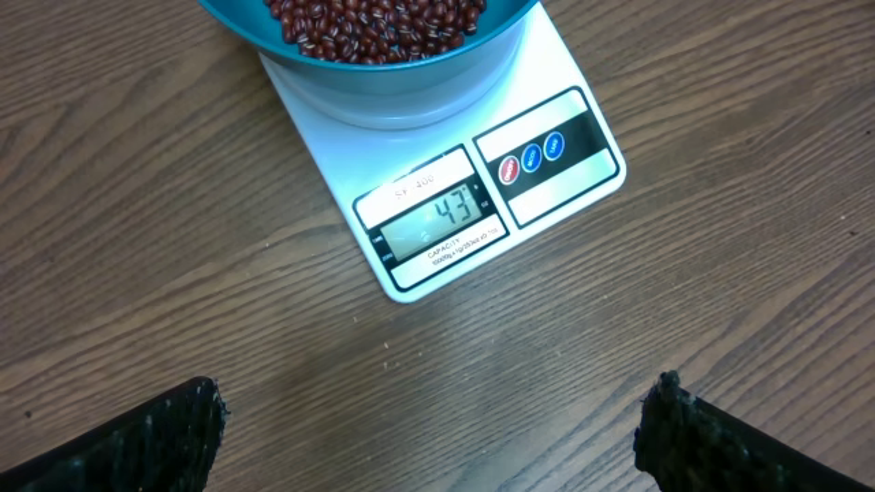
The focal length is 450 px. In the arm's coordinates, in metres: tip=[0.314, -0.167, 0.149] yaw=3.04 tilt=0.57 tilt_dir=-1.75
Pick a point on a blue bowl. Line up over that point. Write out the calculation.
Blue bowl: at (317, 69)
Going straight down, the gripper lands at: (422, 339)
Gap right in the image: about -0.041 m
Gap up in the image: about 0.103 m
Image right, in the arm's axes = (cos(yaw), sin(yaw)) = (cos(3.04), sin(3.04)) = (-0.995, 0.101)
Image up, in the arm's axes = (-sin(yaw), cos(yaw)) = (-0.101, -0.995)
Move = gap right * image right + gap up * image up = -0.041 * (-0.995, 0.101) + 0.103 * (-0.101, -0.995) = (0.030, -0.107) m
Target = tip + move = (0.314, -0.167) + (0.030, -0.107) = (0.344, -0.274) m
Distance to move = sqrt(0.030^2 + (-0.107)^2) = 0.111 m
Lined up to begin with (within 0.02 m)? 0.111 >= 0.02, so no
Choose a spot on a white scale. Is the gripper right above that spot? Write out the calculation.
White scale: at (460, 164)
Going straight down, the gripper lands at: (422, 339)
Gap right in the image: about 0.018 m
Gap up in the image: about 0.093 m
Image right, in the arm's axes = (cos(yaw), sin(yaw)) = (cos(3.04), sin(3.04)) = (-0.995, 0.101)
Image up, in the arm's axes = (-sin(yaw), cos(yaw)) = (-0.101, -0.995)
Move = gap right * image right + gap up * image up = 0.018 * (-0.995, 0.101) + 0.093 * (-0.101, -0.995) = (-0.027, -0.091) m
Target = tip + move = (0.314, -0.167) + (-0.027, -0.091) = (0.287, -0.258) m
Distance to move = sqrt((-0.027)^2 + (-0.091)^2) = 0.095 m
Lined up (within 0.02 m)? 0.095 >= 0.02, so no
